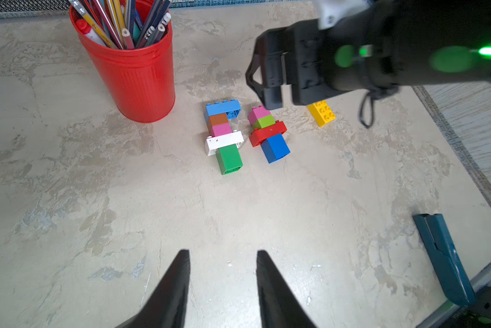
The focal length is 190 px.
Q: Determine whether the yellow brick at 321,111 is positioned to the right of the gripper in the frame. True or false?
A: True
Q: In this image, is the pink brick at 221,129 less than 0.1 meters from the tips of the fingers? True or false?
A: False
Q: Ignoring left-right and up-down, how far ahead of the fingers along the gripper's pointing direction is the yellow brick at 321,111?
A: 0.332 meters
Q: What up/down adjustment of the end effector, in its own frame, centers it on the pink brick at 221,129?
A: 0.031 meters down
